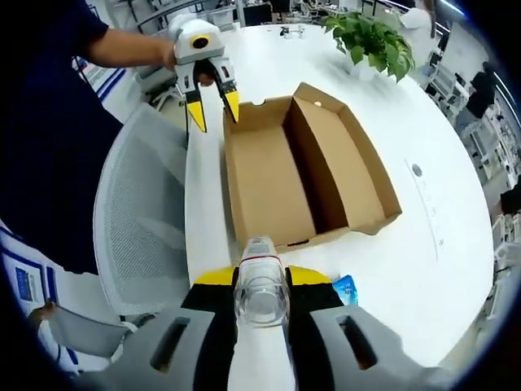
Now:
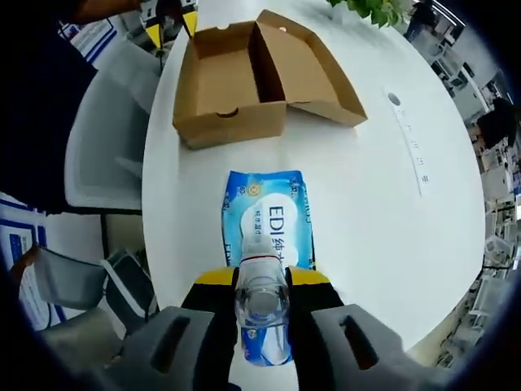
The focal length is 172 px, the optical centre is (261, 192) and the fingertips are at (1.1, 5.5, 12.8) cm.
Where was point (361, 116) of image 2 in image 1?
[397, 214]
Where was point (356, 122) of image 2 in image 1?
[393, 219]
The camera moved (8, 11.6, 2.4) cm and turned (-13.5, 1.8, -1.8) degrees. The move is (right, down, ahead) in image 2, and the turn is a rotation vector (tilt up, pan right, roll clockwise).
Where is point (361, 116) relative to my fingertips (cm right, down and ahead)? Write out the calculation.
In image 1: (397, 214)
Lens distortion: too large to triangulate
Depth ≈ 22.6 cm
Right of the camera ≈ 16.3 cm
Down from the camera ≈ -12.4 cm
From the fingertips = (right, down, depth) - fingertips = (16.3, -12.4, 22.6) - (1.1, 5.5, 12.8) = (15.2, -17.9, 9.8) cm
Between the fingers? no
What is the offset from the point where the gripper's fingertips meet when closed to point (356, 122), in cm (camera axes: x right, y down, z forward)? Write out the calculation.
In image 1: (393, 219)
Lens distortion: too large to triangulate
Depth ≈ 24.7 cm
Right of the camera ≈ 16.5 cm
Down from the camera ≈ -12.1 cm
From the fingertips = (right, down, depth) - fingertips = (16.5, -12.1, 24.7) - (1.1, 5.5, 12.8) = (15.4, -17.6, 11.9) cm
Between the fingers? no
